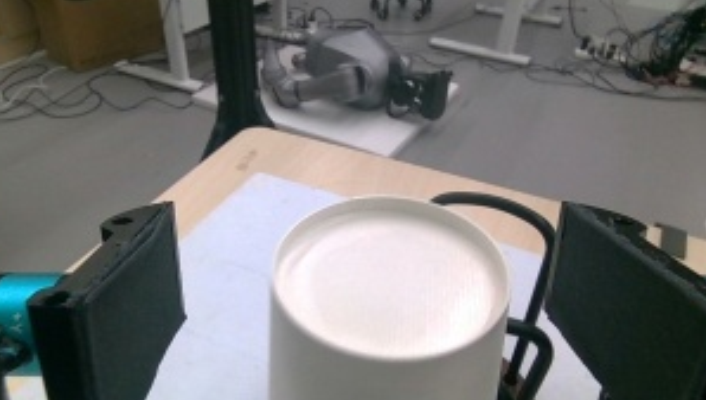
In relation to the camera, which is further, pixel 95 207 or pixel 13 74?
pixel 13 74

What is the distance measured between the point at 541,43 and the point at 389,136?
1379mm

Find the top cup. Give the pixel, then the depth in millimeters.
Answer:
(389, 346), 111 millimeters

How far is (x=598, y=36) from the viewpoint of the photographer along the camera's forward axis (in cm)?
280.5

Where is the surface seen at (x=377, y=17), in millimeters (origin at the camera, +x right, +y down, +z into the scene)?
(134, -1026, 2982)

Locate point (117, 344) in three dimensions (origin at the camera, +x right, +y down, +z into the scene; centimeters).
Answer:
(-3.5, 2.1, 7.2)

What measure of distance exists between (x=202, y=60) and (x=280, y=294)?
7.750ft

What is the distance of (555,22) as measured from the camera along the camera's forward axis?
9.788 feet

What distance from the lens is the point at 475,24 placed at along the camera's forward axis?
298.0cm

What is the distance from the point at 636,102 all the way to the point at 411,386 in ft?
8.04

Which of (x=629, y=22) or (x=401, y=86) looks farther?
(x=629, y=22)

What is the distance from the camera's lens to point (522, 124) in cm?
201.8

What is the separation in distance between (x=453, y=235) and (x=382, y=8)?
10.449 feet

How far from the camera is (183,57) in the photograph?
206.7 centimetres

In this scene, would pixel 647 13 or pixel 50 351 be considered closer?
pixel 50 351

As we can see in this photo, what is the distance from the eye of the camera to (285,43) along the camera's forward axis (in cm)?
245.9

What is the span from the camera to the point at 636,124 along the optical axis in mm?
2068

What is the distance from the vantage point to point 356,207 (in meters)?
0.15
